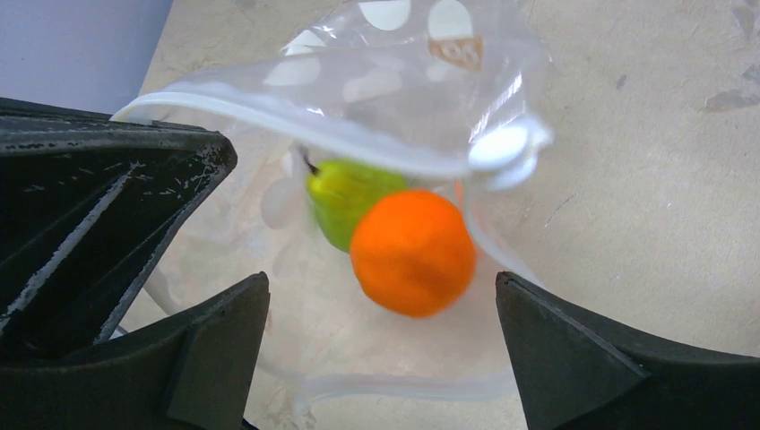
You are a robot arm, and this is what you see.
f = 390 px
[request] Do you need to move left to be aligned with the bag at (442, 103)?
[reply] no
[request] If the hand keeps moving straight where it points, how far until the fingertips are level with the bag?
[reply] around 199 millimeters
